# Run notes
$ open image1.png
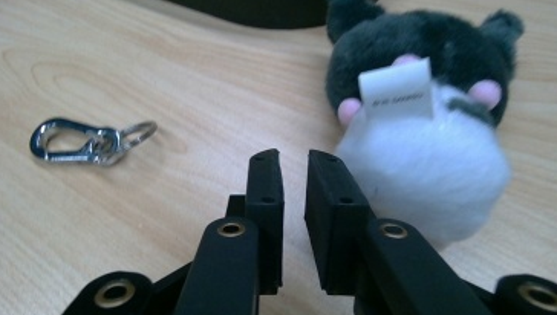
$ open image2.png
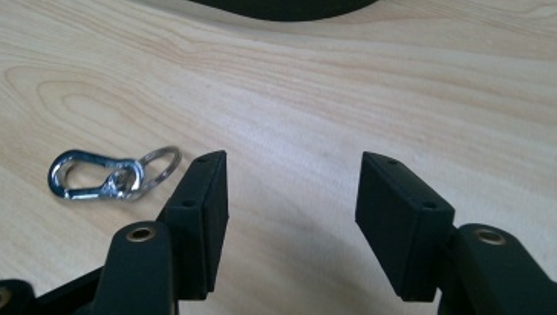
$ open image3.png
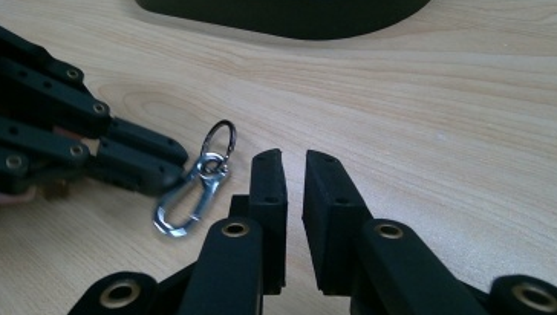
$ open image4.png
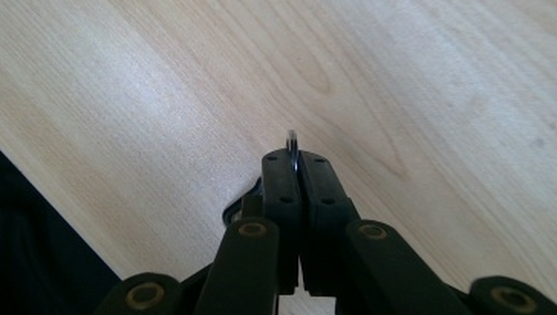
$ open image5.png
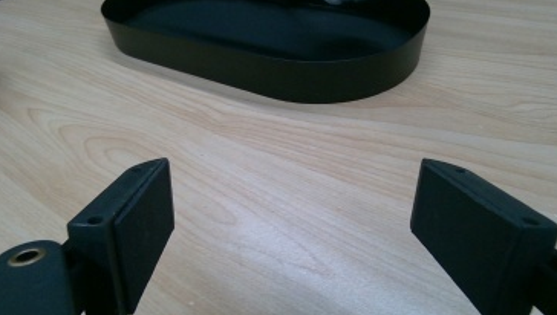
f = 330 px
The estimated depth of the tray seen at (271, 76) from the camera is 21.7 centimetres.
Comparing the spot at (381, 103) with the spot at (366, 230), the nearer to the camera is the spot at (366, 230).
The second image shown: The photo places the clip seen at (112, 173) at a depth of 13.9 centimetres.
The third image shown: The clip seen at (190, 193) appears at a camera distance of 17.0 centimetres.
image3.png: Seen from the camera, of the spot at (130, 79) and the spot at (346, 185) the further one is the spot at (130, 79).
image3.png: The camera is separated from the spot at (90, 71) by 26.3 centimetres.
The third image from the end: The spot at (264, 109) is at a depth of 19.7 centimetres.
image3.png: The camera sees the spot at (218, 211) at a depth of 16.1 centimetres.
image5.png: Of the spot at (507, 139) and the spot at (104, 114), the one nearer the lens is the spot at (507, 139).
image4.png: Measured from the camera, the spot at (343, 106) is 14.4 centimetres away.
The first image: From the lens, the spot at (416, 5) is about 22.1 centimetres away.
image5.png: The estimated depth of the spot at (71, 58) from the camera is 30.2 centimetres.
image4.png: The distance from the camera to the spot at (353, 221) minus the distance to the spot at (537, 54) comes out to -5.8 centimetres.
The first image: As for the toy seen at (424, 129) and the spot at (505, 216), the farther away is the spot at (505, 216).
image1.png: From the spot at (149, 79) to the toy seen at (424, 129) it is 15.2 centimetres.
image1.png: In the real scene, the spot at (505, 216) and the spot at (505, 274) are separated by 2.5 centimetres, point to point.
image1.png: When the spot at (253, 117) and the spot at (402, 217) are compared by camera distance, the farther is the spot at (253, 117).
